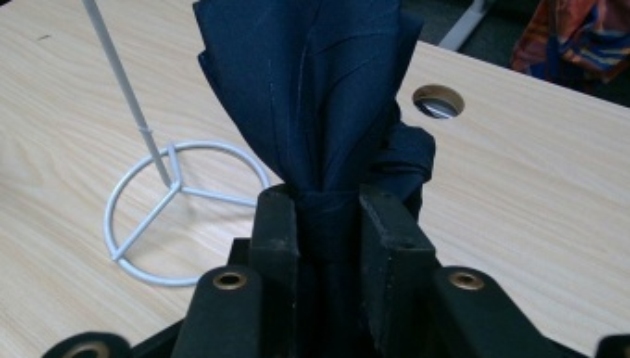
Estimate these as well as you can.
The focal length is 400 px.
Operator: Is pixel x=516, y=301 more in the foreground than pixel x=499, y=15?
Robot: Yes.
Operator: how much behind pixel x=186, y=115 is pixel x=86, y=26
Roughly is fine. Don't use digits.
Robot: Nine centimetres.
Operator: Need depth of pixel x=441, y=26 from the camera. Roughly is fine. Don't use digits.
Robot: One hundred fifty-five centimetres.
